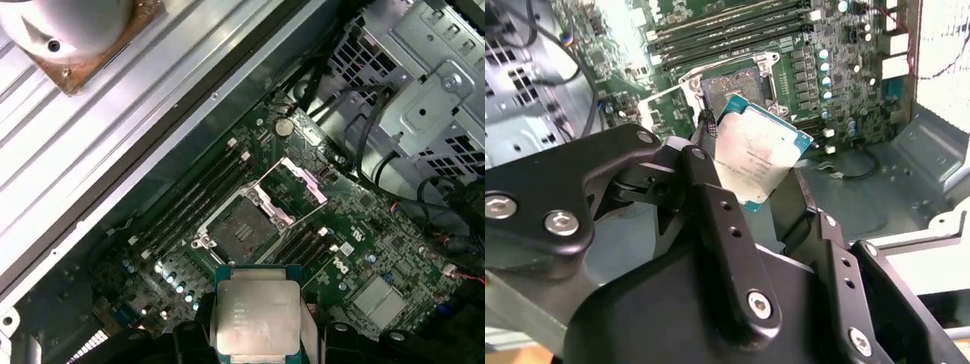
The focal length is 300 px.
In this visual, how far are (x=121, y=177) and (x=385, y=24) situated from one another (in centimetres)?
25.4

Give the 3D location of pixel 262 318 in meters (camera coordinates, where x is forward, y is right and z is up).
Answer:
(0.151, 0.011, -0.067)

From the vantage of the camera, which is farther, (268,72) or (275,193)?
(275,193)

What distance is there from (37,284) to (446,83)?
34.9 centimetres

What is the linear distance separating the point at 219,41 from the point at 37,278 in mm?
308

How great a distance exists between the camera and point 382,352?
0.104 m

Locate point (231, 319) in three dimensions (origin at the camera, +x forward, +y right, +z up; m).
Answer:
(0.152, -0.006, -0.068)

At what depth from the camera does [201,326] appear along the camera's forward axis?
0.356ft

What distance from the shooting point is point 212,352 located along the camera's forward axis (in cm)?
9.2

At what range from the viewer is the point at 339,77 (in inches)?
13.83

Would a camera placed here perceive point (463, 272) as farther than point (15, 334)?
Yes

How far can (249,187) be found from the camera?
0.330m

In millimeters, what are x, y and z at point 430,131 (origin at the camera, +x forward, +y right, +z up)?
(256, 163, 47)

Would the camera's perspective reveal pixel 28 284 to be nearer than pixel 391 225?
Yes

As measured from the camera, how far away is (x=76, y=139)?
0.353 metres

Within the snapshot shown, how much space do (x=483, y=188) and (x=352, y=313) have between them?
180 millimetres

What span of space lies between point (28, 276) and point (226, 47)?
1.006 feet

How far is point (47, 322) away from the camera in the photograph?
0.214 m

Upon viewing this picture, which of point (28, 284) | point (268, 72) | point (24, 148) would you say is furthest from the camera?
point (24, 148)

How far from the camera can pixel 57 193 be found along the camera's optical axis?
0.351 metres

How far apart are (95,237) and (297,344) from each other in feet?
0.642

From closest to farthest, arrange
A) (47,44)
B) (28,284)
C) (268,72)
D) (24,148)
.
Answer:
(28,284) → (268,72) → (47,44) → (24,148)

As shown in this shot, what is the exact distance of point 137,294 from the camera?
0.330m
